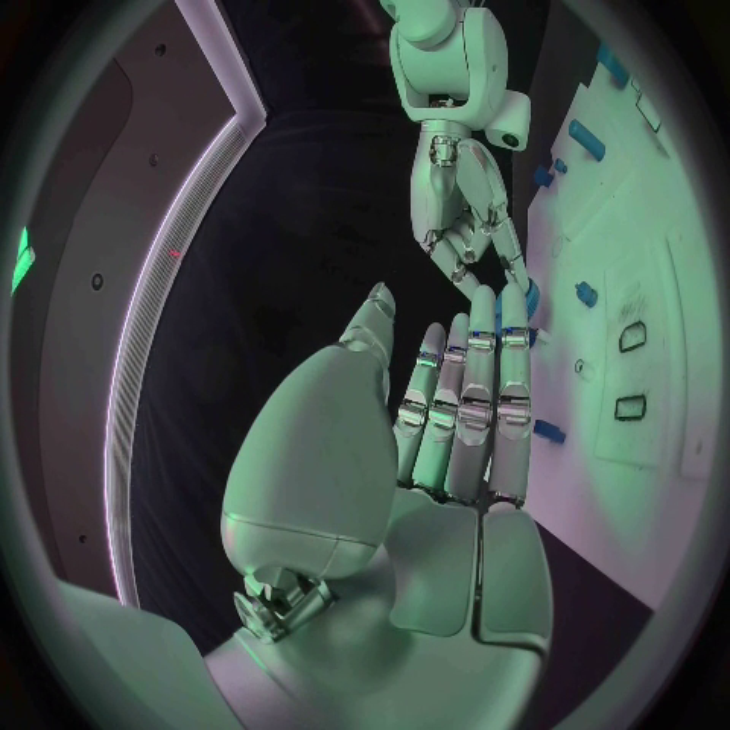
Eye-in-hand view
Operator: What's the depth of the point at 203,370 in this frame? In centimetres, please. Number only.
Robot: 76.1
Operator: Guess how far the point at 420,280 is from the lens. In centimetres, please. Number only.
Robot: 61.1
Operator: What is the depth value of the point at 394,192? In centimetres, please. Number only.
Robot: 67.9
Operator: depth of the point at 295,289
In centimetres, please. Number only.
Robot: 70.5
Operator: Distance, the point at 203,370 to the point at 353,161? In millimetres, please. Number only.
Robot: 1013
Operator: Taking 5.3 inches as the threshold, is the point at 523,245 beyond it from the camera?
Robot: yes
